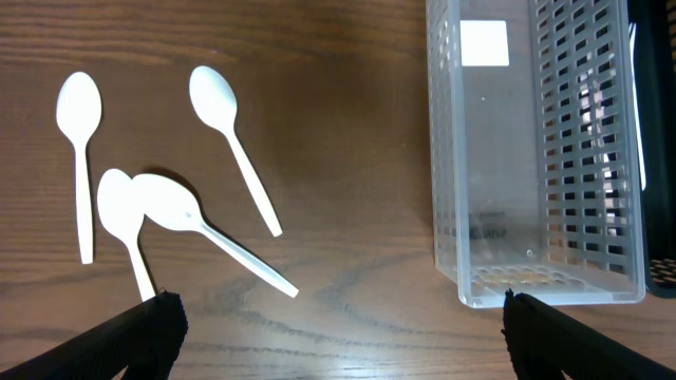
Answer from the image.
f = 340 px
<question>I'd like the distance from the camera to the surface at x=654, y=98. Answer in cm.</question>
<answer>32 cm</answer>
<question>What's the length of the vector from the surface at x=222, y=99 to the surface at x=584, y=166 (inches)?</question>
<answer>12 in</answer>
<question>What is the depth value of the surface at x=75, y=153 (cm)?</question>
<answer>30 cm</answer>
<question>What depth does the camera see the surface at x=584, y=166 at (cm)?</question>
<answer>27 cm</answer>
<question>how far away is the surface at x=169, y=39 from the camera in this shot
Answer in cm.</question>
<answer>31 cm</answer>
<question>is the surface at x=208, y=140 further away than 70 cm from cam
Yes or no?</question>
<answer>No</answer>
